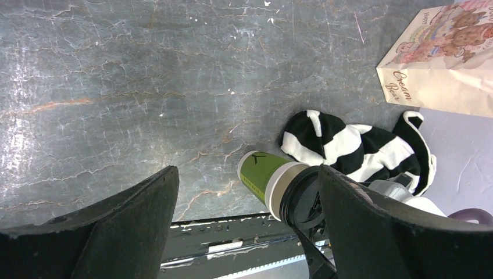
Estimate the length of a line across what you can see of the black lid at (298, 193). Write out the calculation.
True span ≈ 7.4 cm
Endpoints: (297, 174), (302, 229)
Span in pixels = sqrt((302 - 297)^2 + (229 - 174)^2) = 55 px
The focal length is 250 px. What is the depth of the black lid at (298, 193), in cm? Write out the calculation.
Depth = focal length * true span / span in pixels = 250 * 7.4 / 55 = 33.6 cm
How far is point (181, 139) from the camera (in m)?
0.357
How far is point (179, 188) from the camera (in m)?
0.375
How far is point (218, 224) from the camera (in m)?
0.430
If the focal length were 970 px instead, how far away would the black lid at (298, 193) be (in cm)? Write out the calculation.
Depth = focal length * true span / span in pixels = 970 * 7.4 / 55 = 130.5 cm
